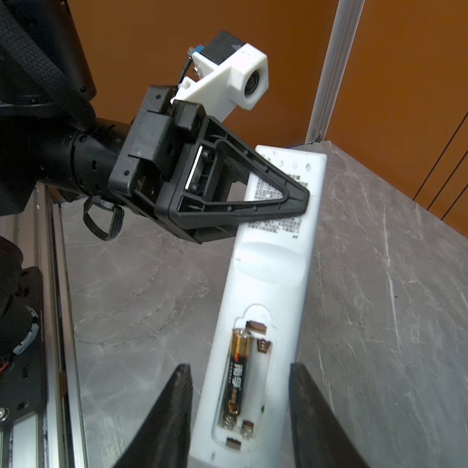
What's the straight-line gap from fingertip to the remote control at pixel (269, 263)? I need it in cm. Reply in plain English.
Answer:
Distance from the claw tips to the remote control at pixel (269, 263) is estimated at 7.2 cm.
